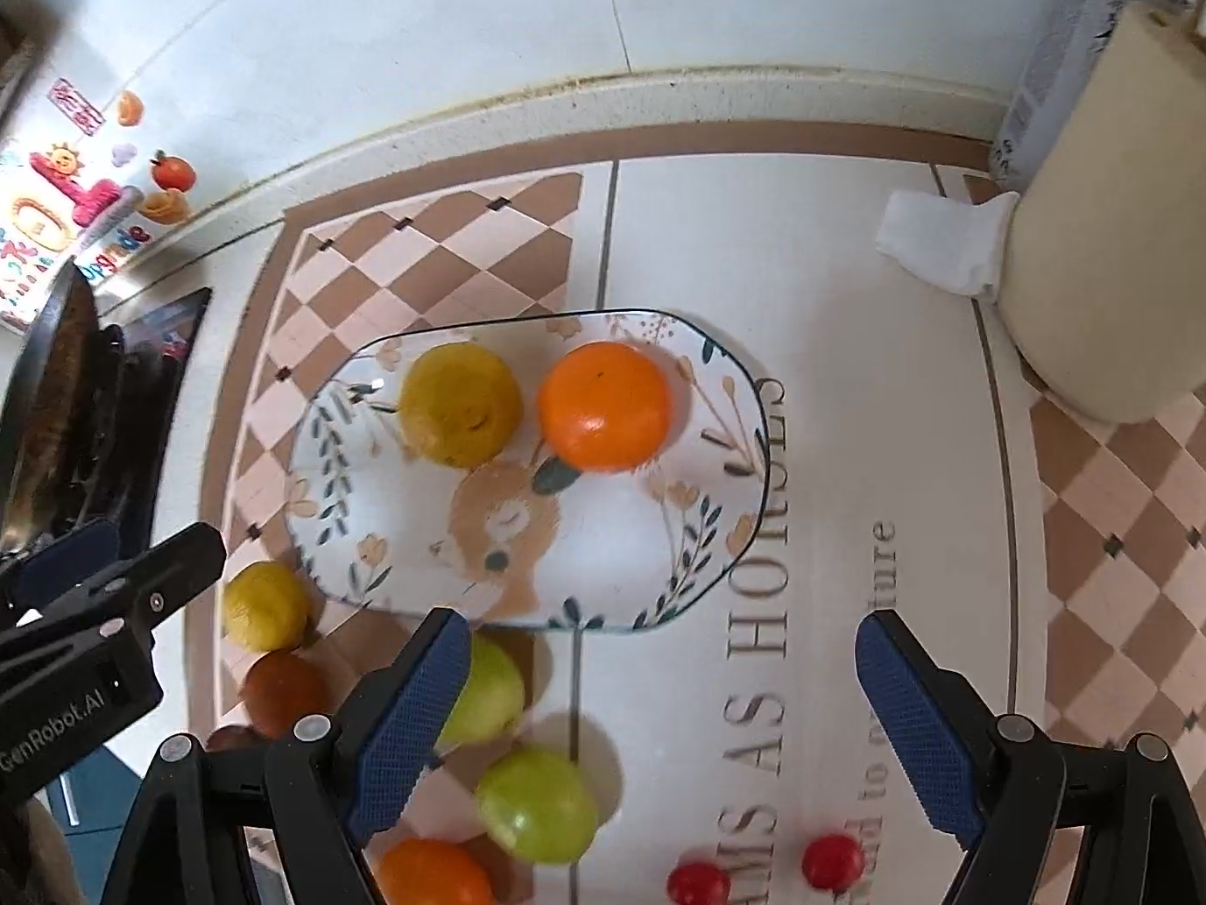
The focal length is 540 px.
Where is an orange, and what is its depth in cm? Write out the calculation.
Location: (603, 400)
Endpoints: (538, 406), (670, 406)
Size in pixels = 670 - 538 = 132 px
Actual size ≈ 6.0 cm
Depth = focal length * actual size / size in pixels = 540 * 6.0 / 132 = 24.5 cm
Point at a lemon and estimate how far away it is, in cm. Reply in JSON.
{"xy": [462, 405], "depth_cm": 23.3}
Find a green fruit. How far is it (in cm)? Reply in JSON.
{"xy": [535, 804], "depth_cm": 19.7}
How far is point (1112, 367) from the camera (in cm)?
20.6
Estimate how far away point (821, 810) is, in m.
0.221
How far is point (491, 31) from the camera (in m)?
0.260
